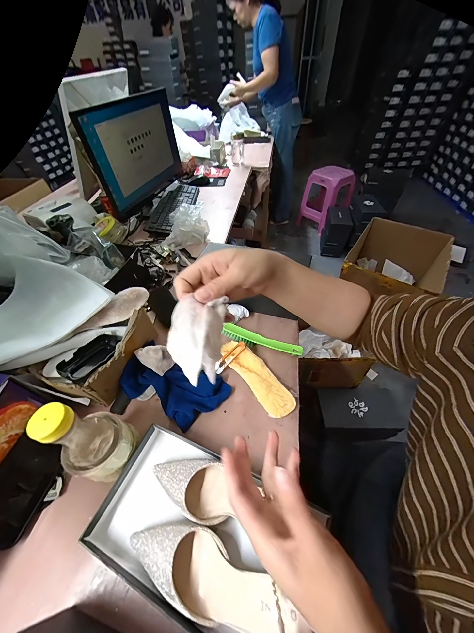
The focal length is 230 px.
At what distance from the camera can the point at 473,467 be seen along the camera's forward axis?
0.193m

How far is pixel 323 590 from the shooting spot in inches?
5.78

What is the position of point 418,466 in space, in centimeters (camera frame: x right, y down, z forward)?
(19.0, 15.7, 23.9)

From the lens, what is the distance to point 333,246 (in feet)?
6.001

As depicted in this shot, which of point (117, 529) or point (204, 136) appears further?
point (204, 136)

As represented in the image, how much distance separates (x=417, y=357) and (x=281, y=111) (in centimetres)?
194.5

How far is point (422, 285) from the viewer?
1.338 meters

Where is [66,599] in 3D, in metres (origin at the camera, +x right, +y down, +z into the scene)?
(-0.221, 0.365, 0.295)

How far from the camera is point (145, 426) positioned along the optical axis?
17.27 inches

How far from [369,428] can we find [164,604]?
848 mm

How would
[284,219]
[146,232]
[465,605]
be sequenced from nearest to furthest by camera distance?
[465,605]
[146,232]
[284,219]

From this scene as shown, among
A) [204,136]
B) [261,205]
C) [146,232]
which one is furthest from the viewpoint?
[261,205]

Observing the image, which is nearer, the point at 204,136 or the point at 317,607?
the point at 317,607

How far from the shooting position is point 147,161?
863 mm

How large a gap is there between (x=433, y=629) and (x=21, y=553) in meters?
0.500

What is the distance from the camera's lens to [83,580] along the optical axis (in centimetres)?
31.0

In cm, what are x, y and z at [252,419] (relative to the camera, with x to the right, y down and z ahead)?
(3.0, 19.6, 43.4)

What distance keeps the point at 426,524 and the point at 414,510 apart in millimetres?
17

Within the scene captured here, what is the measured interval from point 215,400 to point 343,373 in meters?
0.649

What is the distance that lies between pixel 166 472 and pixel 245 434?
14.3 cm

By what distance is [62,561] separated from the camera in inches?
12.80

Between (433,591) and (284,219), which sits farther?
(284,219)

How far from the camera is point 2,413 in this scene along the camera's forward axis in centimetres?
33.7
